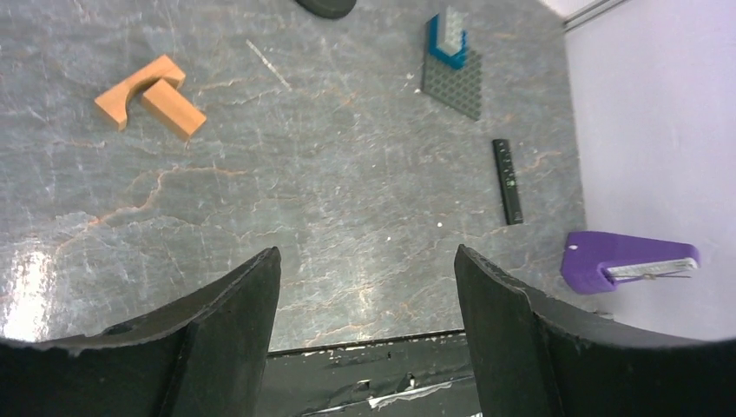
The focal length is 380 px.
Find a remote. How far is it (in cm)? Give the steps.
Pixel: (502, 148)
Edge pixels: (500, 139), (515, 223)
Size in the image = √((515 − 500)² + (223 − 139)²) = 85 px
Real size ≈ 15.1 cm
Distance = focal length × real size / size in the image = 380 × 15.1 / 85 = 67.5 cm
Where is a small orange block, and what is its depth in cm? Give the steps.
Pixel: (167, 104)
Edge pixels: (161, 122), (183, 97)
Size in the image = √((183 − 161)² + (122 − 97)²) = 33 px
Real size ≈ 3.1 cm
Distance = focal length × real size / size in the image = 380 × 3.1 / 33 = 35.7 cm
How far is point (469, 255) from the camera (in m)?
0.134
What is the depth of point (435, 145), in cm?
56.8
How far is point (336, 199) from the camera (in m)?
0.451
